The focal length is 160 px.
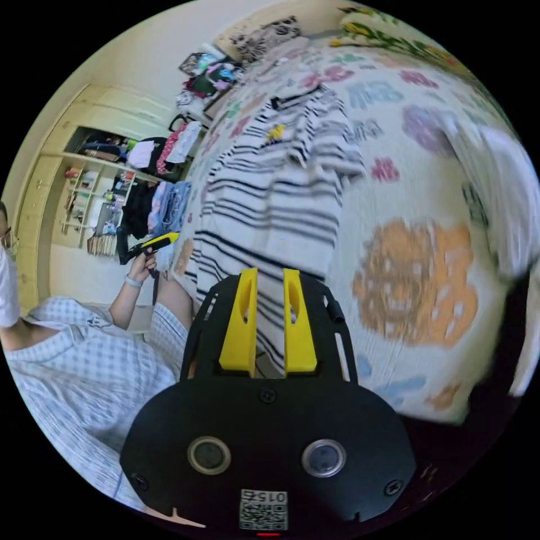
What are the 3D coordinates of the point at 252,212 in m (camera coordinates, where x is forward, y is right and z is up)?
(0.321, -0.034, 0.129)

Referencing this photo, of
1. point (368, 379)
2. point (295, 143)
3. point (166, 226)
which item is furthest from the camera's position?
point (166, 226)

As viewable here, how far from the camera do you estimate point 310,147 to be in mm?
247

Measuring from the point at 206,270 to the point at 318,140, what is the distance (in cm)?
40.1

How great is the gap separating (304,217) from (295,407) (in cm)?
25.0

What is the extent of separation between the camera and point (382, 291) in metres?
0.163

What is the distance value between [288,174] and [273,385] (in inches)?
12.93

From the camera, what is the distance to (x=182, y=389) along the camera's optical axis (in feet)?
0.143

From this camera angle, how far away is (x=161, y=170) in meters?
1.116

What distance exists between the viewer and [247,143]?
0.395 meters

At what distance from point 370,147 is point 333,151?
0.219 feet

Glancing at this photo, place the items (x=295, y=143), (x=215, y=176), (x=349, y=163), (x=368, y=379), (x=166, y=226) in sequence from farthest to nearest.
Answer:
(x=166, y=226), (x=215, y=176), (x=295, y=143), (x=349, y=163), (x=368, y=379)

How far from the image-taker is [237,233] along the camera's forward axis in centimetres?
34.1

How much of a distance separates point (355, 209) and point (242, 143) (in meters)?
0.452

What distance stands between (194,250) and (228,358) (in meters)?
0.482

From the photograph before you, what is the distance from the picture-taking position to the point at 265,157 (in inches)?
12.85

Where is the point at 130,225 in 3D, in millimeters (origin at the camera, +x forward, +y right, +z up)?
(545, -640, 221)

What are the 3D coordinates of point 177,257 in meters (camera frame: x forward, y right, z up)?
(0.597, -0.381, 0.066)

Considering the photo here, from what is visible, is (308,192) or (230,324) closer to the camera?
(230,324)

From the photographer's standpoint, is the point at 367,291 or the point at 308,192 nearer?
the point at 367,291

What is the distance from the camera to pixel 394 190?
0.517ft

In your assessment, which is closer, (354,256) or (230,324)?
(230,324)

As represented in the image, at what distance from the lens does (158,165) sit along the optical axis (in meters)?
1.106
